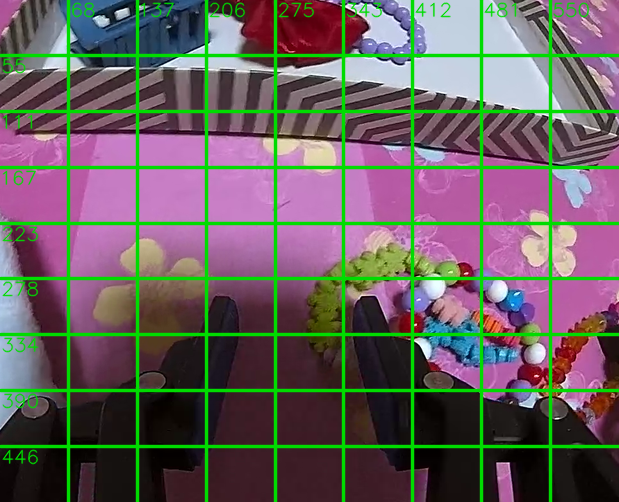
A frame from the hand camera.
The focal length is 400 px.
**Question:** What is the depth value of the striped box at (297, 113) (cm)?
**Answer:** roughly 14.7 cm

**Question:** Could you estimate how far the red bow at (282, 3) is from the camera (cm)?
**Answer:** roughly 17.2 cm

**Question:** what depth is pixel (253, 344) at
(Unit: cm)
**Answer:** roughly 13.0 cm

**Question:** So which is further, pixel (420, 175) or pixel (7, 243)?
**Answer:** pixel (420, 175)

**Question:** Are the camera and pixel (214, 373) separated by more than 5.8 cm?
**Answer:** yes

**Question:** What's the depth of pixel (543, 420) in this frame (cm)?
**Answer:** roughly 6.7 cm

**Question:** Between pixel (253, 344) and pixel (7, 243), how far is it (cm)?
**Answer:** roughly 8.6 cm

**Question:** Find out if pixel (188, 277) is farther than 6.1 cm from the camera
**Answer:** yes

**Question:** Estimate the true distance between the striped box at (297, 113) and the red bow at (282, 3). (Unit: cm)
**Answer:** roughly 7.7 cm

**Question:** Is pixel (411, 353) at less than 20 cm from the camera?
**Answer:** yes

